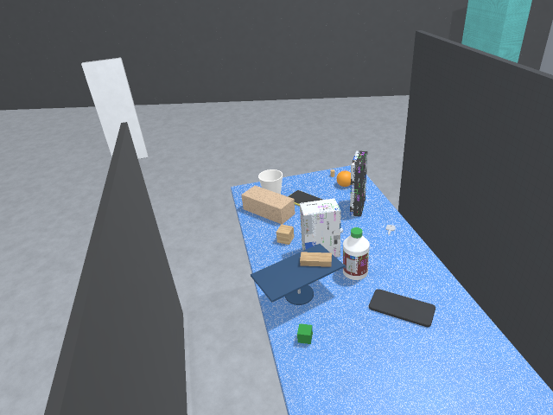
Q1. Does the bottle at pixel [356, 255] appear deeper in the image than the box at pixel [268, 204]?
[A] No [B] Yes
A1. [A]

Q2. Along the camera's optical axis, how much farther is point [278, 181] than point [460, 316]?
[A] 46.4 cm [B] 31.8 cm
A2. [A]

Q3. distance from camera to the phone at pixel [403, 308]?
[A] 281.1 cm [B] 468.6 cm [C] 168.6 cm [D] 101.1 cm
A3. [D]

